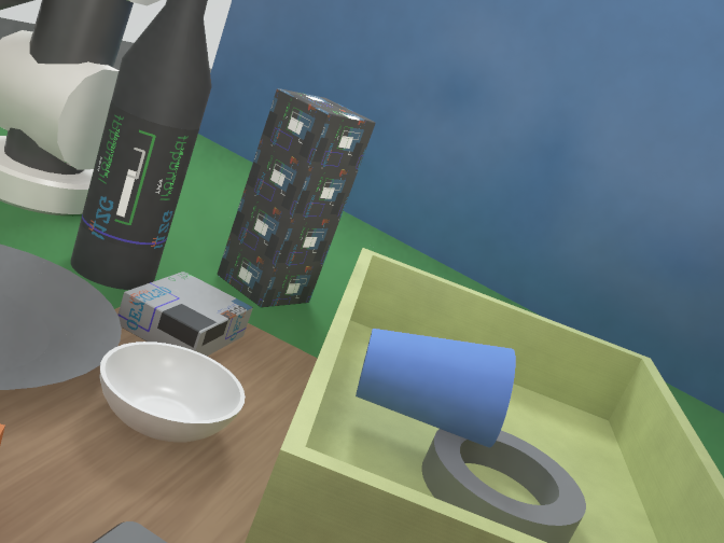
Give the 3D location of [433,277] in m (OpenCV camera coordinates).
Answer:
(0.070, 0.006, 0.778)

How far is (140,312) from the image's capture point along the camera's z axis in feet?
1.998

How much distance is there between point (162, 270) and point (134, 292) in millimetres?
138

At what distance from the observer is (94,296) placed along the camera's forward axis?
604 millimetres

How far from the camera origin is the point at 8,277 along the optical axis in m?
0.605

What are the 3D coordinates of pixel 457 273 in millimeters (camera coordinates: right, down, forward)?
(132, 2, 1106)

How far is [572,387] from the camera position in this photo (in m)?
0.792

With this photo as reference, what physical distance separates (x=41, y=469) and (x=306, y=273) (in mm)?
382

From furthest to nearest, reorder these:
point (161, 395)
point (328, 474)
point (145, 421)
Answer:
point (161, 395) > point (145, 421) > point (328, 474)

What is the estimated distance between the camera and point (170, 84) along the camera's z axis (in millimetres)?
623

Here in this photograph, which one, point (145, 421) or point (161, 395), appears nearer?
point (145, 421)

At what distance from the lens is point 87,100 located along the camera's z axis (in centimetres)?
75.2

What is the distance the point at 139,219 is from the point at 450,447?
316 mm

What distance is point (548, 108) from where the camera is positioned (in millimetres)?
1027

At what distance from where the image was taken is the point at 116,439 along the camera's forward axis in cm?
48.7

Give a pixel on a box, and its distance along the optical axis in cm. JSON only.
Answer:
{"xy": [184, 314], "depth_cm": 61.2}

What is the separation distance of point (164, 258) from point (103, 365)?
11.58 inches

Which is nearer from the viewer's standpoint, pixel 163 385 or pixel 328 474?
pixel 328 474

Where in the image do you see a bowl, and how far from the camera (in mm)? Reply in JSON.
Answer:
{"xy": [169, 391], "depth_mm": 548}
